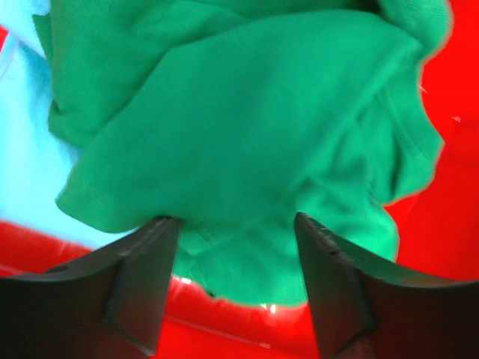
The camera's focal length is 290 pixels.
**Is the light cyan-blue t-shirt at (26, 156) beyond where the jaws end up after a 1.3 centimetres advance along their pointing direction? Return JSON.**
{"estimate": true}

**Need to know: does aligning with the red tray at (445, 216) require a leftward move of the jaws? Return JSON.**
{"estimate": false}

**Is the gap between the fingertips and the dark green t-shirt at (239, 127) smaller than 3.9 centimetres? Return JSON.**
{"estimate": false}

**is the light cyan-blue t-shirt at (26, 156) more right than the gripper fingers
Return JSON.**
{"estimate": false}

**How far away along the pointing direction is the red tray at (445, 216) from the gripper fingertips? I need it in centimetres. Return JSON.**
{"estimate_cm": 4.8}

